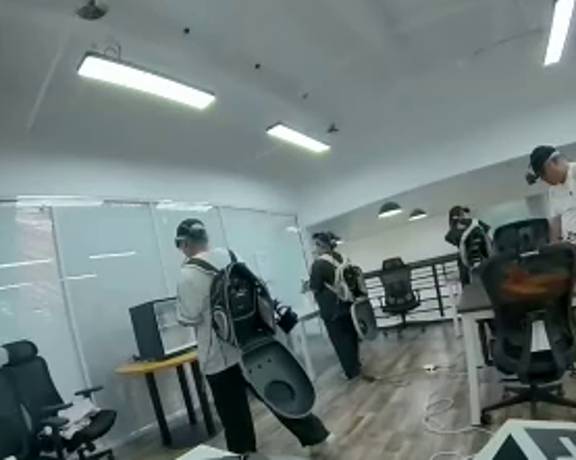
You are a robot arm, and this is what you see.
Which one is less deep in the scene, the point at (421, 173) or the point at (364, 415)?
The point at (364, 415)
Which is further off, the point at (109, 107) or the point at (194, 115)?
The point at (194, 115)
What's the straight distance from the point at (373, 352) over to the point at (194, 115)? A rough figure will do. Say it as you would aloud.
Three hundred eighty-three centimetres
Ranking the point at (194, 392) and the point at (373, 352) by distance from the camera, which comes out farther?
The point at (373, 352)
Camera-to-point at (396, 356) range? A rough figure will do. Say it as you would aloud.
Three hundred fifty-six centimetres
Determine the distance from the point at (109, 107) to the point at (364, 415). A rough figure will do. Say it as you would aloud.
Three hundred ninety-five centimetres
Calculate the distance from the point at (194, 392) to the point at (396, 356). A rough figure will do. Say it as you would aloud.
Two hundred forty-two centimetres
